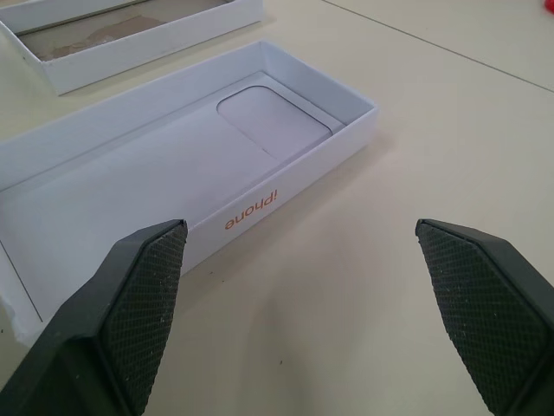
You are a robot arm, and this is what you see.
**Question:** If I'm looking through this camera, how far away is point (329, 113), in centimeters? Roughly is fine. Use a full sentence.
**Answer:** From the viewpoint of this photo, point (329, 113) is 22cm away.

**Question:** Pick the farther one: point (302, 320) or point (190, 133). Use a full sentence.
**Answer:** For point (302, 320) versus point (190, 133), the deeper object is point (190, 133).

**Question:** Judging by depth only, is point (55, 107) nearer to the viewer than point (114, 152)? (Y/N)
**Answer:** N.

